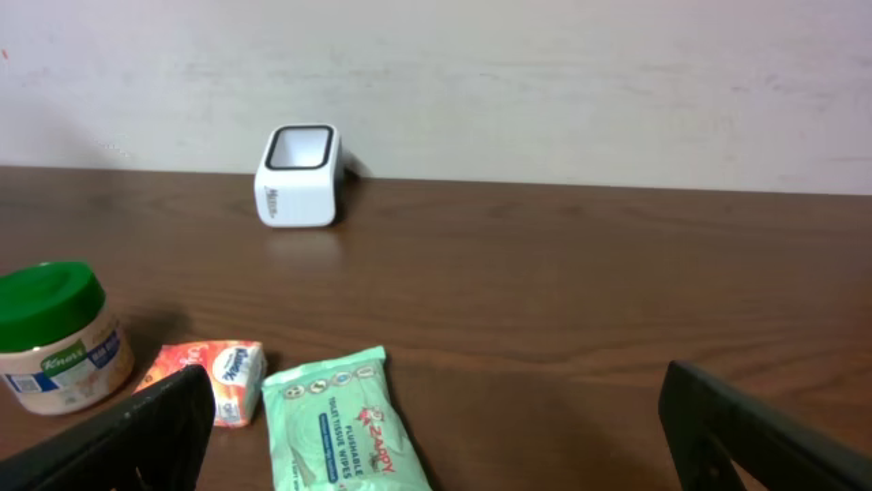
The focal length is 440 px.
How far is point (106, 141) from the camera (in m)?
0.650
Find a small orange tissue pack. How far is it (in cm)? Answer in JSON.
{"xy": [232, 360], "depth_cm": 28.6}
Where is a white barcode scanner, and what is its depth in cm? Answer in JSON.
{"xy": [297, 177], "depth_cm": 47.6}
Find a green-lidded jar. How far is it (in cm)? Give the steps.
Position in the image: (64, 349)
Endpoints: (26, 269), (83, 406)
Span in the image = √((83 - 26)² + (406 - 269)²) = 148 px
Real span ≈ 9.8 cm
Distance = focal length × real span / span in the image = 440 × 9.8 / 148 = 29.1 cm
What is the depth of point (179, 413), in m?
0.081
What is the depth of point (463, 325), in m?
0.363
